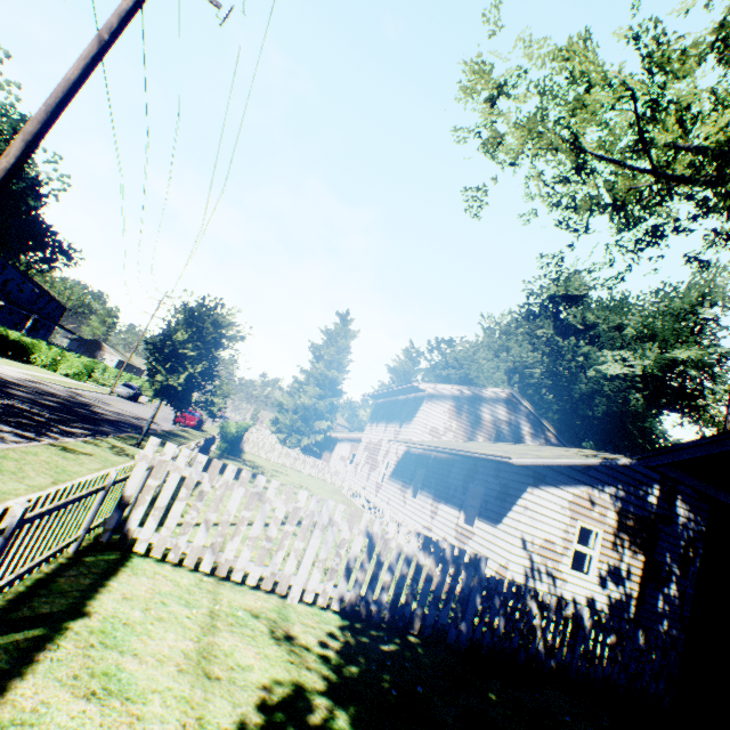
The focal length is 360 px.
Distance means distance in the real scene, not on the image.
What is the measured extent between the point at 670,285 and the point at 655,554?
1477 inches

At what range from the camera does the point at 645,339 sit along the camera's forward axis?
33.9m

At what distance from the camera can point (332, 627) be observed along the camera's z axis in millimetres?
6551

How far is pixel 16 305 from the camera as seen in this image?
49.9m

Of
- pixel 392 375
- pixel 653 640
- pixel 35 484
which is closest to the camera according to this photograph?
pixel 35 484

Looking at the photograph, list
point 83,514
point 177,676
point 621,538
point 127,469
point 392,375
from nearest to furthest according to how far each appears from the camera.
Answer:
point 177,676 < point 83,514 < point 127,469 < point 621,538 < point 392,375

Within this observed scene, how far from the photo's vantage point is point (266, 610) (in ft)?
20.5

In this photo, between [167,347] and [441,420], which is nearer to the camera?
[167,347]

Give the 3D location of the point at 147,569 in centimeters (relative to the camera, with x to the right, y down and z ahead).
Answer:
(-362, 341, 608)

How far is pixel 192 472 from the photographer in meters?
6.76

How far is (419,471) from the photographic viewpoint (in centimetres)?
1900

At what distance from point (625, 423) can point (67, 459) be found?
36289 mm

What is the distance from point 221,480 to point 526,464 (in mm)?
9096

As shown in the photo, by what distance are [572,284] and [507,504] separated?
33161 mm

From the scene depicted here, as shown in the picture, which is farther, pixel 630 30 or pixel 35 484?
pixel 630 30

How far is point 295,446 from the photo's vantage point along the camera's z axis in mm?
48719

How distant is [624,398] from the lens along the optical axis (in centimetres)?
3044

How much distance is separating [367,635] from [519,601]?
3747 mm

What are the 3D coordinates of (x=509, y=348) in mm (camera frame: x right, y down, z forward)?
(16171, -1854, 40906)

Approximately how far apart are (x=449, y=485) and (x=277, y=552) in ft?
33.3

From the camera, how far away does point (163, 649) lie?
173 inches

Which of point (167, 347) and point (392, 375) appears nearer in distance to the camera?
point (167, 347)

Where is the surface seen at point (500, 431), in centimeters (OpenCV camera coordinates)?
(845, 417, 2283)
